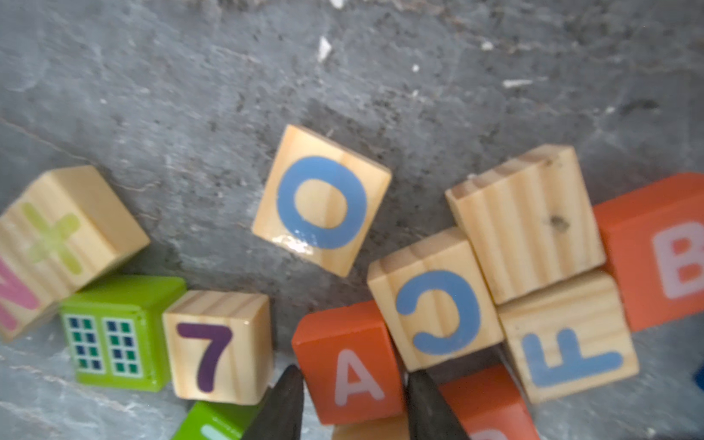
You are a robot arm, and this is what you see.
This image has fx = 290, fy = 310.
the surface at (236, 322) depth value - 89 mm
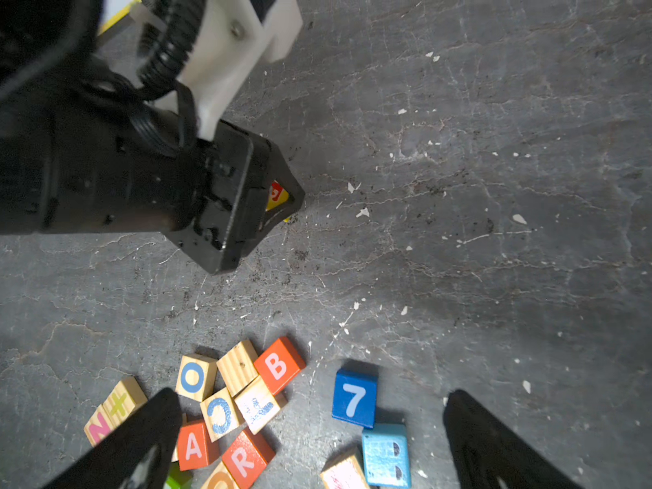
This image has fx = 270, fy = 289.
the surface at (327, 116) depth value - 259 mm
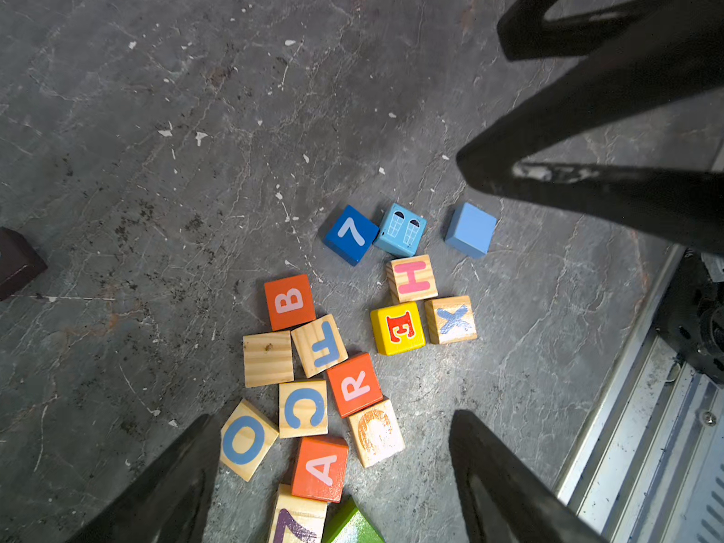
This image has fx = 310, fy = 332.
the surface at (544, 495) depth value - 68 mm
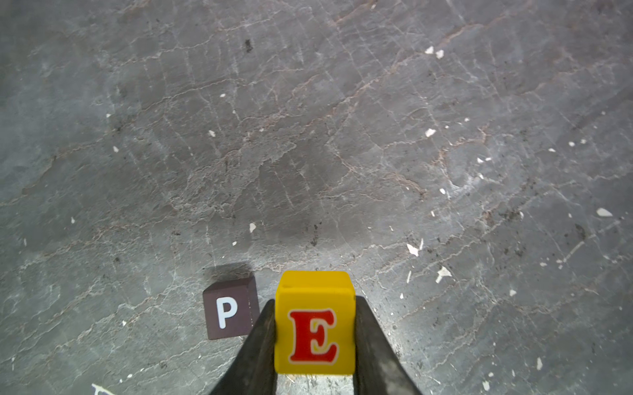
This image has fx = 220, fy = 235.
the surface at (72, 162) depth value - 158 mm
